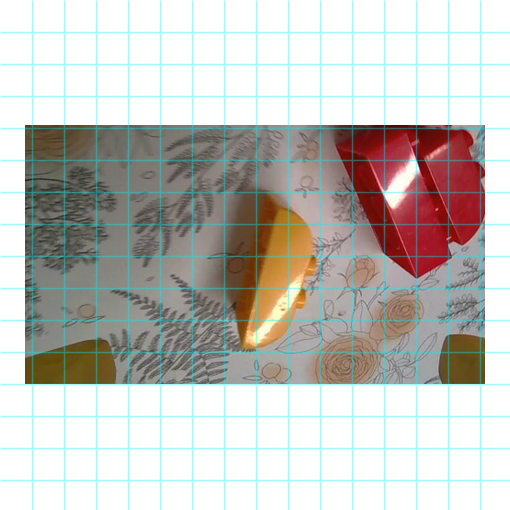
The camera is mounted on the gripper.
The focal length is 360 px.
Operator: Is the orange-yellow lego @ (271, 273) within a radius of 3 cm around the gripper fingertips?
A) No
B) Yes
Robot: A)
